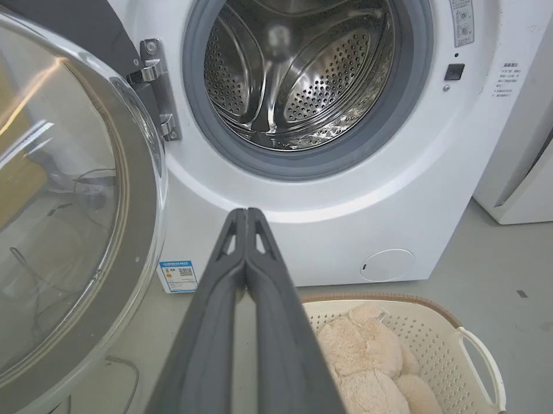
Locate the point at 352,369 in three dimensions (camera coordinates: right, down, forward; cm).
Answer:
(11.4, 24.5, 43.8)

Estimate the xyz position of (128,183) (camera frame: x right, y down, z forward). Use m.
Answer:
(-0.166, -0.026, 0.302)

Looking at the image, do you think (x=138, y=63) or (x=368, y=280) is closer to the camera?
(x=138, y=63)

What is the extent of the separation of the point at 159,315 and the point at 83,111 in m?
0.52

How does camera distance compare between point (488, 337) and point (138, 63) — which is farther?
point (488, 337)

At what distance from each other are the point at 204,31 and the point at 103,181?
0.22 metres

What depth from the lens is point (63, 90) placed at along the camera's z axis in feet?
0.70

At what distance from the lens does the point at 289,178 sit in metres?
0.49

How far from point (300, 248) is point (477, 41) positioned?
418 millimetres

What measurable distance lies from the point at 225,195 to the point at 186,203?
0.225ft

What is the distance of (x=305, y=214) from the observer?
1.729ft

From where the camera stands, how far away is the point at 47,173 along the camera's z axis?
23.0 cm

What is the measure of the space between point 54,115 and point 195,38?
204 millimetres

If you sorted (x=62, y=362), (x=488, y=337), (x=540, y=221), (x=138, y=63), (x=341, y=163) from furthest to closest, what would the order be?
(x=540, y=221) → (x=488, y=337) → (x=341, y=163) → (x=138, y=63) → (x=62, y=362)

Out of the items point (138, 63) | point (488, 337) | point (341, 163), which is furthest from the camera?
point (488, 337)

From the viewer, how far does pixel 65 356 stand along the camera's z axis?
0.25 metres

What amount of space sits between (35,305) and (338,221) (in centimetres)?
44.7

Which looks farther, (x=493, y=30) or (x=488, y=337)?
(x=488, y=337)

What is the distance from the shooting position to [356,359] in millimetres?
445

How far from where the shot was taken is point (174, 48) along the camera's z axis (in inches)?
13.72

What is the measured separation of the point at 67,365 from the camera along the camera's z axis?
0.816 ft

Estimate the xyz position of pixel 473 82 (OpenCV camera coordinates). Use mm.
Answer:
(273, -173, 401)

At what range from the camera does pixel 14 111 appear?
19.4 centimetres
